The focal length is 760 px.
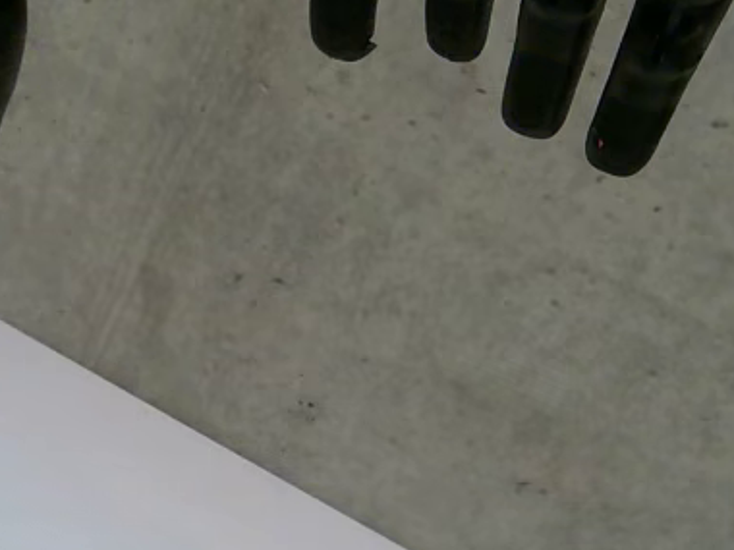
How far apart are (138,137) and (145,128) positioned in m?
0.012

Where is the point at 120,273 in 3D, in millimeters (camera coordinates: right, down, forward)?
(-235, -2, 712)

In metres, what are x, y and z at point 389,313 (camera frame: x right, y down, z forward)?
(0.019, 0.035, 0.675)

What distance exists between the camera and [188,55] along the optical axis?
0.681 meters

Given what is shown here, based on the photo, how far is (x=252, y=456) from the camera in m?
0.707

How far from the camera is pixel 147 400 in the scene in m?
0.720

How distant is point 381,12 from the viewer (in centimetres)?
65.1

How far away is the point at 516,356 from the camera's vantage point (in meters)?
0.663

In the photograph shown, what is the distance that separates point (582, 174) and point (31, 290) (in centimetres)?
52.1

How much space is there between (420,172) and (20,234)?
391 millimetres

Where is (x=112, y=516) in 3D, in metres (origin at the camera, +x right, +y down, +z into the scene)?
(-0.181, 0.172, 0.522)

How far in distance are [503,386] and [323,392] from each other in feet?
0.525

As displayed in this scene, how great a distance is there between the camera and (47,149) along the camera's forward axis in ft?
2.331

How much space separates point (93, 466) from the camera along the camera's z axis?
0.567 metres

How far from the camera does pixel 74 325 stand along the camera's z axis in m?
0.725

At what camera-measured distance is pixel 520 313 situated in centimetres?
65.8

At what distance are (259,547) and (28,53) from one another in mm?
499

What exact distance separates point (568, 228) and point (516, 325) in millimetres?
91
